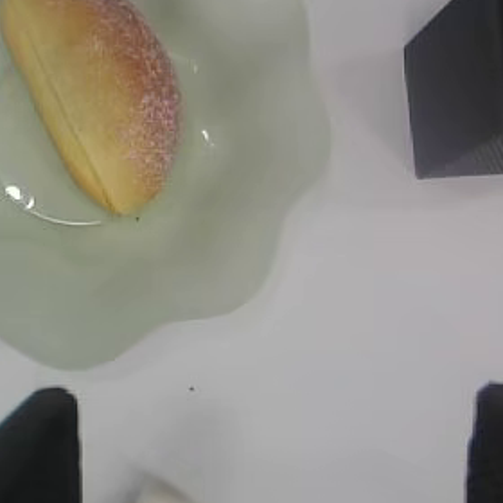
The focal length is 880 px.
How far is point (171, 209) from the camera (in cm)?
42.7
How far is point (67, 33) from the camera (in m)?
0.372
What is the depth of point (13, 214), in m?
0.412
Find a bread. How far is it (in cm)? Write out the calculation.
Position in the image: (97, 70)
Endpoints: (38, 112), (164, 50)
Span in the image = √((164 - 38)² + (112 - 50)²) = 140 px
Physical span ≈ 6.0 cm
Depth = focal length · physical span / span in the image = 880 · 6.0 / 140 = 37.7 cm
